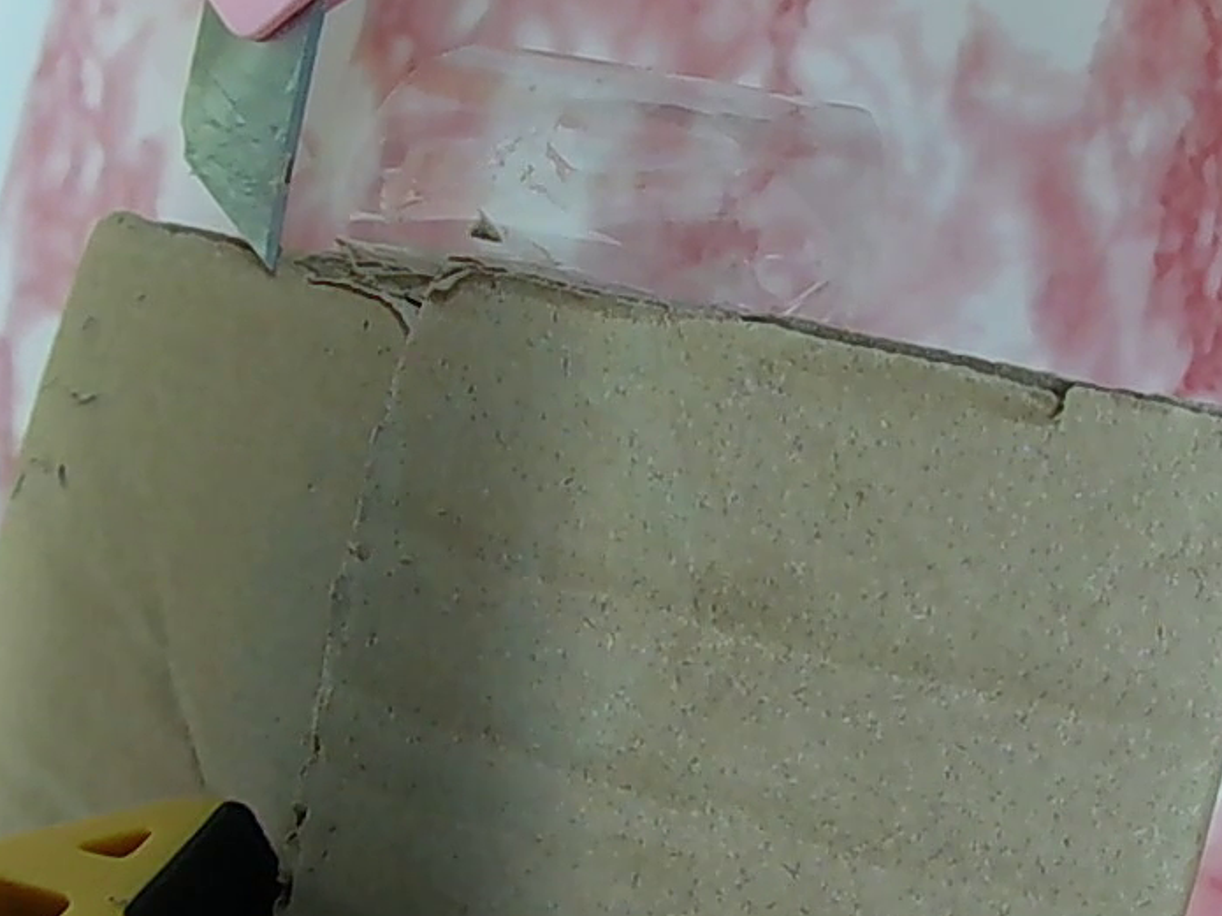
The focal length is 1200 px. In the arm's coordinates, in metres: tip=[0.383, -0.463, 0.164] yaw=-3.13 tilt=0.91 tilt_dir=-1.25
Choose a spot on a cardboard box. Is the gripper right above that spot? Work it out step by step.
Cardboard box: pixel (676, 661)
Where the gripper would land: (721, 848)
Offset right in the image ~ 0.002 m
Offset up in the image ~ 0.016 m
Image right, in the arm's axes = (cos(yaw), sin(yaw)) = (cos(-3.13), sin(-3.13)) = (-1.000, -0.012)
Image up, in the arm's axes = (-sin(yaw), cos(yaw)) = (0.012, -1.000)
Move = offset right * image right + offset up * image up = 0.002 * (-1.000, -0.012) + 0.016 * (0.012, -1.000) = (-0.002, -0.016) m
Goal = tip + move = (0.383, -0.463) + (-0.002, -0.016) = (0.381, -0.479) m
Distance to move = sqrt((-0.002)**2 + (-0.016)**2) = 0.016 m
Lined up (within 0.02 m)? 0.016 < 0.02, so yes
